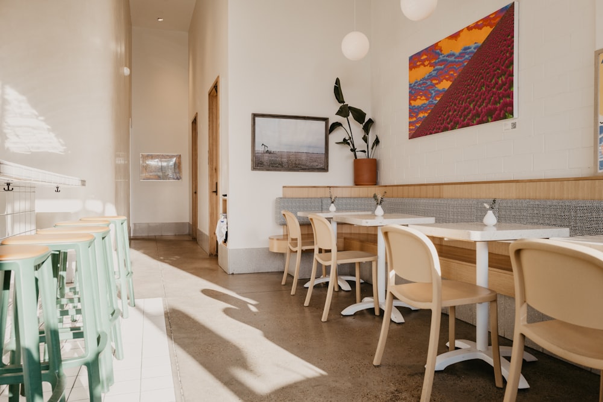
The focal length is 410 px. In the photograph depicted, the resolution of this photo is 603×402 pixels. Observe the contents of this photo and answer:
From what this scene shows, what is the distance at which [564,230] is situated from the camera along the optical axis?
7.98 ft

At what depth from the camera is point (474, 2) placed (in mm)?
3998

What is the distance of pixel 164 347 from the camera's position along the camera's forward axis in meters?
2.67

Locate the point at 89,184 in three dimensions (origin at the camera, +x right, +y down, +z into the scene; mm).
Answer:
(-2450, -195, 4766)

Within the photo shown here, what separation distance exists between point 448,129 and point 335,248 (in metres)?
1.99

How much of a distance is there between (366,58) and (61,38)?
12.5 feet

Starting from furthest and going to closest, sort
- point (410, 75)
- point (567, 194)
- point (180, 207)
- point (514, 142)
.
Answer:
point (180, 207) > point (410, 75) > point (514, 142) > point (567, 194)

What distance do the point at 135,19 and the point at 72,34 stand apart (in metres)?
5.24

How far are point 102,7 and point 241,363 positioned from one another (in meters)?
4.76

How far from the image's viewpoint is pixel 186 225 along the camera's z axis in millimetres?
10031

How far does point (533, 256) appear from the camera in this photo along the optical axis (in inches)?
60.1

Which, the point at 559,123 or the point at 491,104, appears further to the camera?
the point at 491,104

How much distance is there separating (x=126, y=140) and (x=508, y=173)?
6.48 meters

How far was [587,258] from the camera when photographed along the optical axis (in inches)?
50.7

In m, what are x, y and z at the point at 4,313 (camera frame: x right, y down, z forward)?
(-1.18, 0.45, 1.64)

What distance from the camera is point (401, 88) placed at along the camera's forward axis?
518 centimetres

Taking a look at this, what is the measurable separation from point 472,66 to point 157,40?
8080 millimetres

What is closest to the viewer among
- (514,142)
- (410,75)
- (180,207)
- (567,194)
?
(567,194)

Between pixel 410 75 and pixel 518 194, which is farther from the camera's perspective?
pixel 410 75

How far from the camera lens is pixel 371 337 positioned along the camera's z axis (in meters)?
2.88

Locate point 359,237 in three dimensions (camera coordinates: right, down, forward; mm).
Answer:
(710, 449, 5031)

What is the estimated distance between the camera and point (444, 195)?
428cm

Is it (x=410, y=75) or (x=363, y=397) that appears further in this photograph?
(x=410, y=75)
